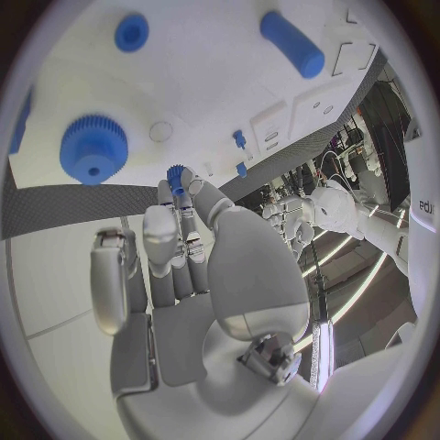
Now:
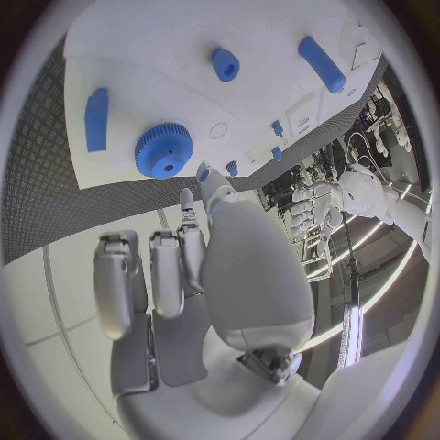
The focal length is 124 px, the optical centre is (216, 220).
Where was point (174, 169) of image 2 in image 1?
[102, 173]
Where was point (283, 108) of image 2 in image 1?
[246, 114]
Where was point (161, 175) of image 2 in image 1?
[85, 179]
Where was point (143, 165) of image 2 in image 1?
[66, 164]
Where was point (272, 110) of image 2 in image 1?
[232, 114]
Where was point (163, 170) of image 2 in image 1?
[87, 173]
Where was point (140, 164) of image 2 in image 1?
[64, 163]
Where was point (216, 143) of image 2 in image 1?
[162, 148]
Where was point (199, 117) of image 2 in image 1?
[132, 112]
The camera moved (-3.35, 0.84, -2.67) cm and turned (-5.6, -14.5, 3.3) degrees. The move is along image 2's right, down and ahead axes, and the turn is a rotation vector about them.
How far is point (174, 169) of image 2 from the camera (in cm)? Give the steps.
Same point in image 1: (102, 173)
Lens distortion: too large to triangulate
Depth by eye ≈ 11.9 cm
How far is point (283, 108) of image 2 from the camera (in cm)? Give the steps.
Same point in image 1: (246, 114)
Lens distortion: too large to triangulate
Depth by eye ≈ 12.9 cm
